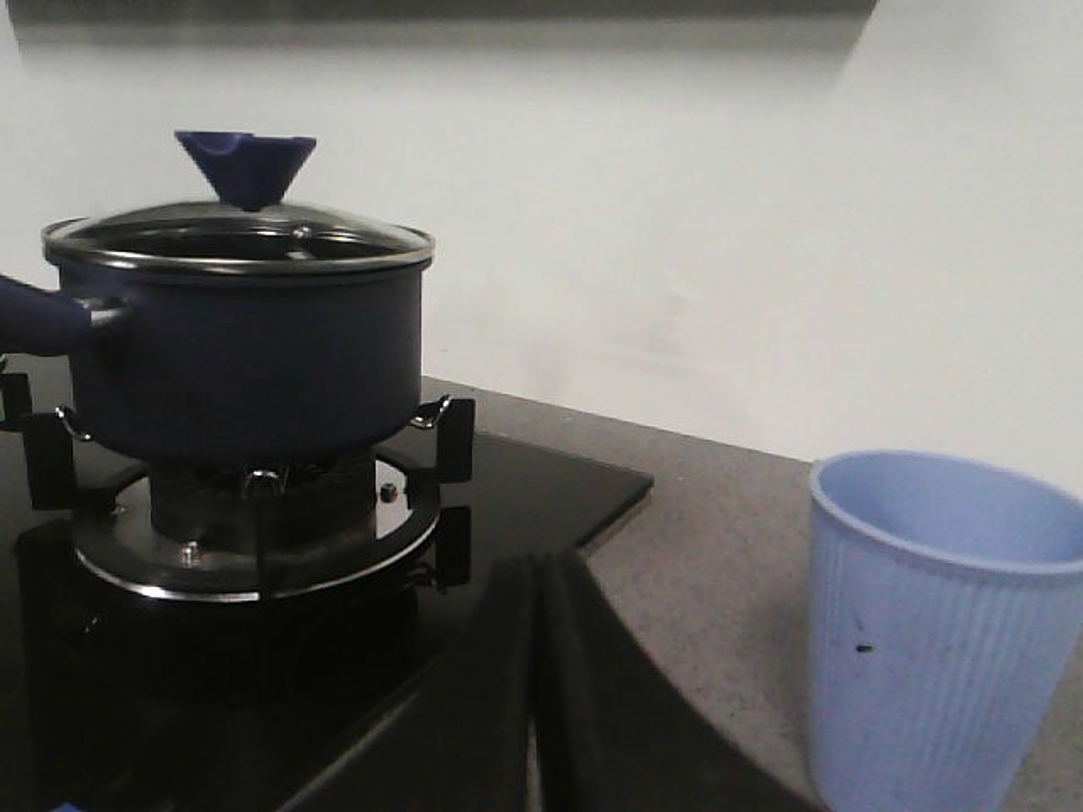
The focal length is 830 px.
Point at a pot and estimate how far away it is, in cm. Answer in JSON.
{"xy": [239, 329], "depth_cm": 32.5}
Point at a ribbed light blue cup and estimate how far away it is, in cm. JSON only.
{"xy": [950, 557], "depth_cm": 21.0}
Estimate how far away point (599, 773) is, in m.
0.06
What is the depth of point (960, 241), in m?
0.49
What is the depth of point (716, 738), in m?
0.07
